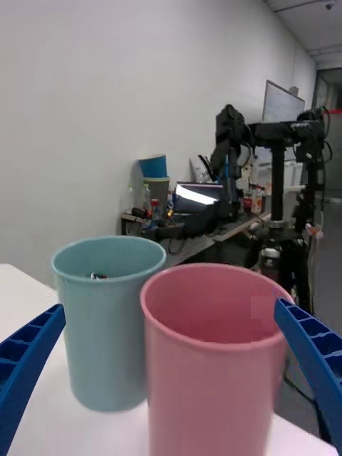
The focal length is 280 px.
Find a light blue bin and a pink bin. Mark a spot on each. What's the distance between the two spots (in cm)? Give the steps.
Light blue bin: pixel (107, 328), depth ≈ 35.7 cm
Pink bin: pixel (209, 356), depth ≈ 23.2 cm
Offset across the image ≈ 11.4 cm
Depth offset = 35.7 - 23.2 = 12.5 cm
Straight-line distance = √(offset across the image² + depth offset²) = √(11.4² + 12.5²) = 16.9 cm
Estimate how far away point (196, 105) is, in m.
2.454
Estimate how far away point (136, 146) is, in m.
1.970
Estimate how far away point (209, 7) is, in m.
2.345
